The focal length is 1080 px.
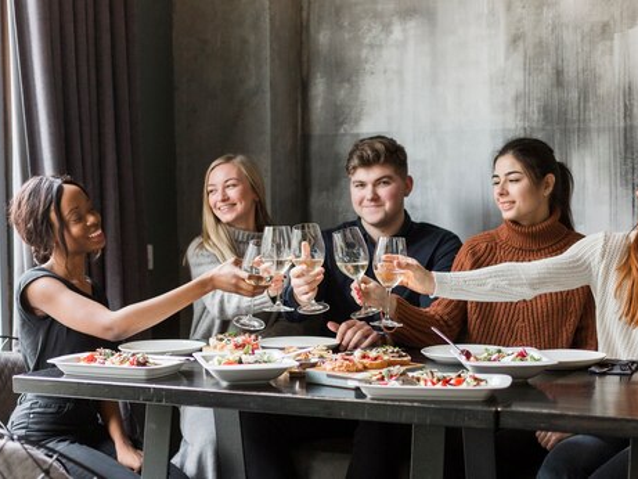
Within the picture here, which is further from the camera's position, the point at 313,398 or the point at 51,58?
the point at 51,58

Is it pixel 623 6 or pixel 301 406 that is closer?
pixel 301 406

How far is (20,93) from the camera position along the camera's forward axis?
3.60 m

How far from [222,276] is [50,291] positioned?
44cm

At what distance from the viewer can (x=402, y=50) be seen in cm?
423

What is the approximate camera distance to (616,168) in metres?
3.85

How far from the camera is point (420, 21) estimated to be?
13.8 feet

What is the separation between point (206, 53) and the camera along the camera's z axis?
14.5 ft

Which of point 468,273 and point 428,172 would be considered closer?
point 468,273

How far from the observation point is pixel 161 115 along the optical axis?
4.40 metres

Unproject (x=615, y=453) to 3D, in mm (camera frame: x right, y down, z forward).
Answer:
(698, 504, 2519)

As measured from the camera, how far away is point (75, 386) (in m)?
2.31

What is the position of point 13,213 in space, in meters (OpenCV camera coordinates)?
(-0.82, -0.07, 2.92)

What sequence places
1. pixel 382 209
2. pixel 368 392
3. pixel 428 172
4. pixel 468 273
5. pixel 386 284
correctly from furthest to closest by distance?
pixel 428 172 → pixel 382 209 → pixel 468 273 → pixel 386 284 → pixel 368 392

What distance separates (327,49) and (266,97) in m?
0.33

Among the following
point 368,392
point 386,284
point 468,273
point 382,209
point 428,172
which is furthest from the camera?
point 428,172

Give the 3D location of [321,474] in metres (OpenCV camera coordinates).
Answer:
(0.01, 0.66, 3.02)

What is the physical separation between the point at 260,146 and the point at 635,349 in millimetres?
2004

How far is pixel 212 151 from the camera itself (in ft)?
14.5

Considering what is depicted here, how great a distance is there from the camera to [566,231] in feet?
10.8

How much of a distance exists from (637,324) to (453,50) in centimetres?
175

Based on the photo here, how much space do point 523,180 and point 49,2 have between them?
5.52 feet

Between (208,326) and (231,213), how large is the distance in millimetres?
376
